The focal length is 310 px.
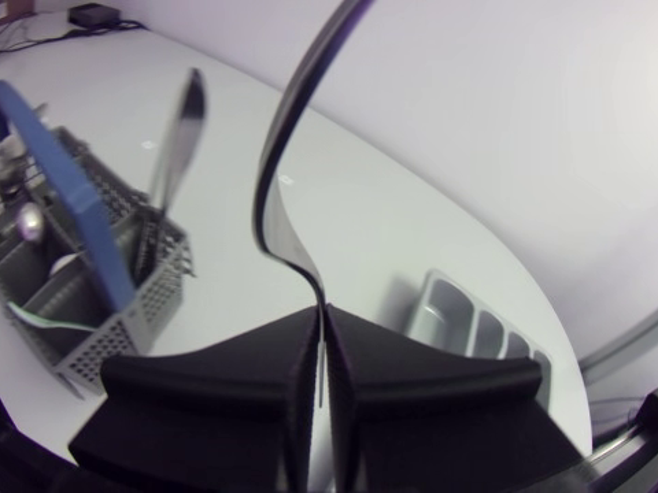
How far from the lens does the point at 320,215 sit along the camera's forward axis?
0.47 metres

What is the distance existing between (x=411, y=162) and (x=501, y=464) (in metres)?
0.70

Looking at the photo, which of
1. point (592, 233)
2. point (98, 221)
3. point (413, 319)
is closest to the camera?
point (98, 221)

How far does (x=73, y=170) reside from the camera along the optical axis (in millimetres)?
107

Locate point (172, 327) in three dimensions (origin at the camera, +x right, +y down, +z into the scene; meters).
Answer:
(-0.160, 0.086, 0.284)

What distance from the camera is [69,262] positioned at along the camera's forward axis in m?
0.17

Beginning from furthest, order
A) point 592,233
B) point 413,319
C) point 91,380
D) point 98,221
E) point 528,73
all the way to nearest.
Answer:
point 592,233 → point 528,73 → point 413,319 → point 91,380 → point 98,221

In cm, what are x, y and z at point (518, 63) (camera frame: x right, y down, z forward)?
(37.1, -34.8, 44.3)

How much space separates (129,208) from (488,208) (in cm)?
69.9

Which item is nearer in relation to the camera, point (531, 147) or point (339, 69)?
point (531, 147)

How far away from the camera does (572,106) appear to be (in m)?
0.43

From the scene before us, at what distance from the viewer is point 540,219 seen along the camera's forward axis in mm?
611

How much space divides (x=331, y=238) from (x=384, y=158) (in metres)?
0.30

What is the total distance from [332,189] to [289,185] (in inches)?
2.98

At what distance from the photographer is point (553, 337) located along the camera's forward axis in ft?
1.71

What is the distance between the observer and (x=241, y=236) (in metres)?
0.39

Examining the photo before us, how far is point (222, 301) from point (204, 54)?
0.72 m

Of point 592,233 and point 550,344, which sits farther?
point 592,233

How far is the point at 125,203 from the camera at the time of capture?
234 millimetres

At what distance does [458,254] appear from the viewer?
0.55 metres

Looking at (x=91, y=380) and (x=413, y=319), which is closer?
(x=91, y=380)

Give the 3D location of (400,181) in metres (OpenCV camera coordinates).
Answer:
(0.149, -0.134, 0.622)

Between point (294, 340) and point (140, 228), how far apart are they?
222 millimetres
